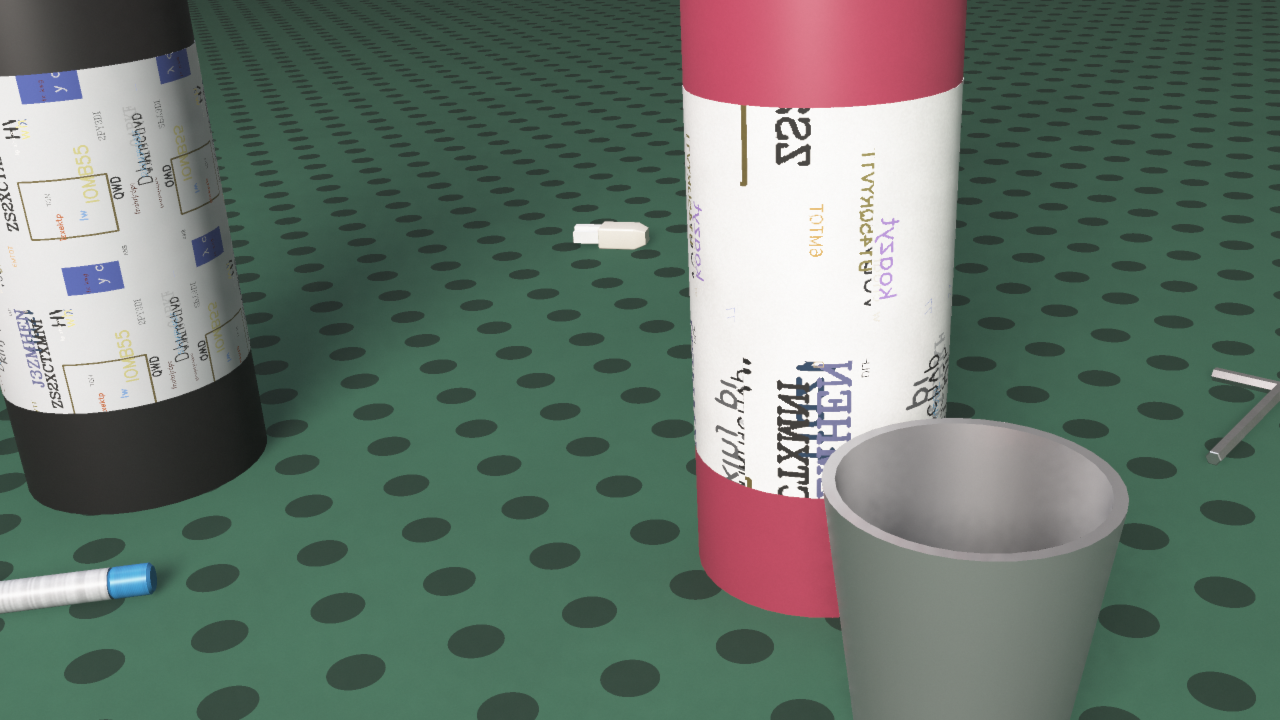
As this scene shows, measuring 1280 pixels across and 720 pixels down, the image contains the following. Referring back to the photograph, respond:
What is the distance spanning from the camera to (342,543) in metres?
0.42

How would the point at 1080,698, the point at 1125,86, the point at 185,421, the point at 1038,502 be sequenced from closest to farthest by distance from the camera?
the point at 1038,502 < the point at 1080,698 < the point at 185,421 < the point at 1125,86

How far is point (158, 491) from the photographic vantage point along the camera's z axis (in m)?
0.45

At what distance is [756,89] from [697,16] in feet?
0.09

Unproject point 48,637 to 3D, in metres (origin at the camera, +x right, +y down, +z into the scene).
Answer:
(-0.178, 0.084, 0.377)

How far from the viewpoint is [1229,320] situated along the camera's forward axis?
0.56 m

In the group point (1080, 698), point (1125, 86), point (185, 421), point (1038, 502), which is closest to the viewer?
point (1038, 502)

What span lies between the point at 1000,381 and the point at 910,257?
0.20 m

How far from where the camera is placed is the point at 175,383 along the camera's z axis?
0.44m

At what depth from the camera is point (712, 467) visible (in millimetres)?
371

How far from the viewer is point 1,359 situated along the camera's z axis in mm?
435

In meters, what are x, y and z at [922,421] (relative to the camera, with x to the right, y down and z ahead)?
(0.069, 0.015, 0.306)

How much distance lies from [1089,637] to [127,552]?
0.31 meters

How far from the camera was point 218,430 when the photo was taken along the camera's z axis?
457 millimetres

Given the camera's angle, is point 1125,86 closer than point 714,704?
No

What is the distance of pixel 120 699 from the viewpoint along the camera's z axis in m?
0.35

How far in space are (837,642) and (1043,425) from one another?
164 millimetres

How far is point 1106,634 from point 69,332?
0.34m

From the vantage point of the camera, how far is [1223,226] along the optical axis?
0.69 m

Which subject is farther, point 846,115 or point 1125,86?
point 1125,86

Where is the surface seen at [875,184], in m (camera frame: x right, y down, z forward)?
(0.060, -0.045, 0.318)

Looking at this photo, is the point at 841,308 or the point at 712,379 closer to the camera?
the point at 841,308

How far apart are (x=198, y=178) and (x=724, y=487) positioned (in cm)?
21.5
